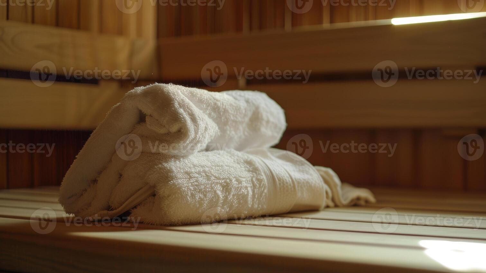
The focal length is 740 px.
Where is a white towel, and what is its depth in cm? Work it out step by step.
Location: (196, 161)
Endpoints: (77, 156), (371, 194)
Size in pixels = √((371 − 77)² + (194 − 156)²) = 296 px
Actual size ≈ 40.0 cm
Distance = focal length × actual size / size in pixels = 740 × 40.0 / 296 = 100.0 cm
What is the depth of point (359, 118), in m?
1.451
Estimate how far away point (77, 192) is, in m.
0.998
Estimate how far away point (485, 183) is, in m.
1.426
